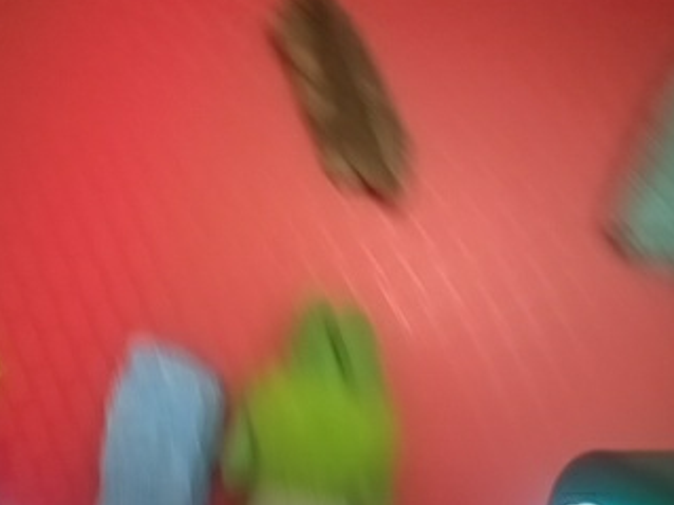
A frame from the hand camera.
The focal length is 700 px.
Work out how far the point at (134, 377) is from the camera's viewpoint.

184 millimetres

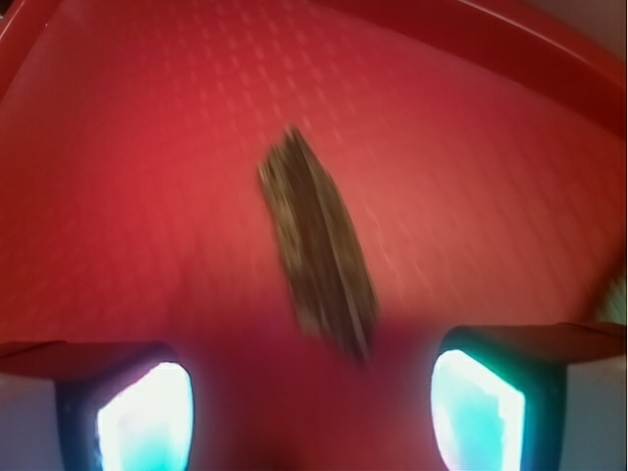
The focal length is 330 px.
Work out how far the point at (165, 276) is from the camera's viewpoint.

115 millimetres

